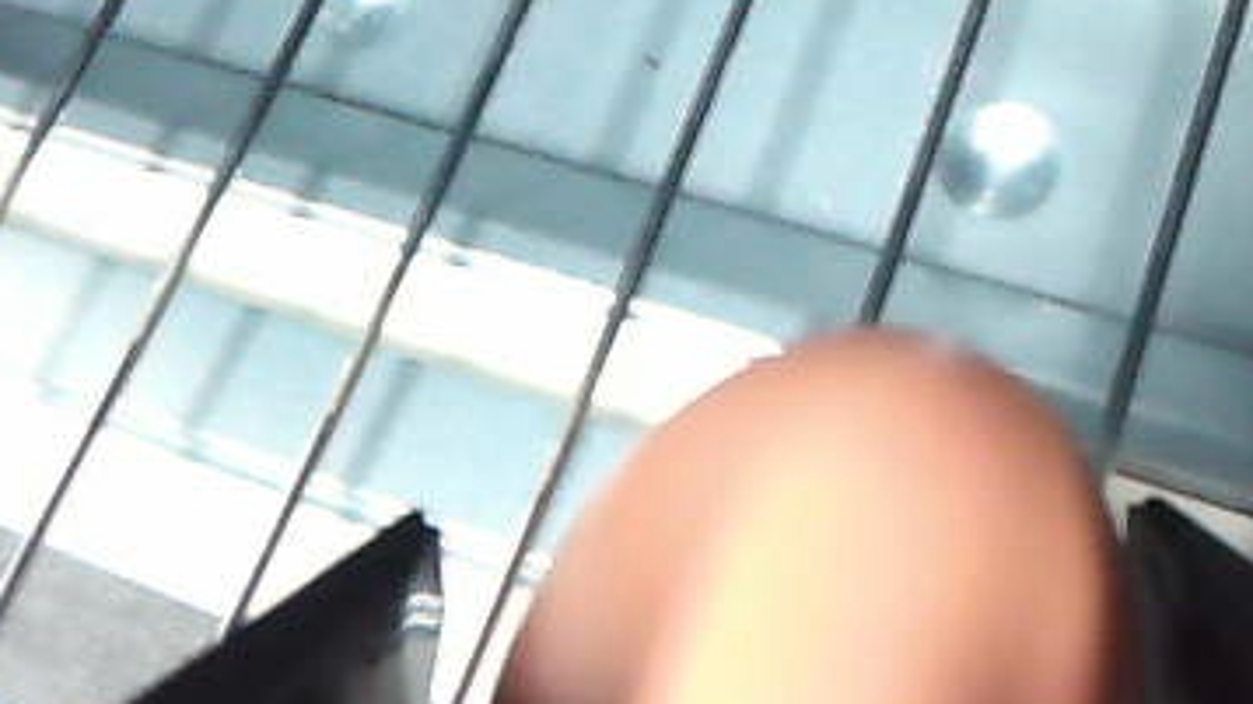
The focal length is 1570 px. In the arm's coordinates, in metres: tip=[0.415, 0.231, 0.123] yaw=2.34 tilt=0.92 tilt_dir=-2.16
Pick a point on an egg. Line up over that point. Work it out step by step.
Egg: at (810, 688)
Going straight down, the gripper lands at: (792, 556)
Offset right in the picture ~ 0.005 m
Offset up in the picture ~ -0.013 m
Picture right, in the arm's axes = (cos(yaw), sin(yaw)) = (cos(2.34), sin(2.34)) = (-0.696, 0.718)
Picture up, in the arm's axes = (-sin(yaw), cos(yaw)) = (-0.718, -0.696)
Move = offset right * picture right + offset up * picture up = 0.005 * (-0.696, 0.718) + (-0.013) * (-0.718, -0.696) = (0.006, 0.013) m
Goal = tip + move = (0.415, 0.231) + (0.006, 0.013) = (0.421, 0.244) m
Distance to move = sqrt(0.006**2 + 0.013**2) = 0.014 m
Lined up before the move (within 0.02 m)? 0.014 < 0.02, so yes
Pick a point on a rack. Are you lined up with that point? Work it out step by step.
Rack: at (743, 8)
Going straight down, the gripper lands at: (792, 556)
Offset right in the picture ~ -0.021 m
Offset up in the picture ~ 0.094 m
Picture right, in the arm's axes = (cos(yaw), sin(yaw)) = (cos(2.34), sin(2.34)) = (-0.696, 0.718)
Picture up, in the arm's axes = (-sin(yaw), cos(yaw)) = (-0.718, -0.696)
Move = offset right * picture right + offset up * picture up = -0.021 * (-0.696, 0.718) + 0.094 * (-0.718, -0.696) = (-0.053, -0.081) m
Goal = tip + move = (0.415, 0.231) + (-0.053, -0.081) = (0.362, 0.150) m
Distance to move = sqrt((-0.053)**2 + (-0.081)**2) = 0.097 m
Lined up (within 0.02 m)? 0.097 >= 0.02, so no
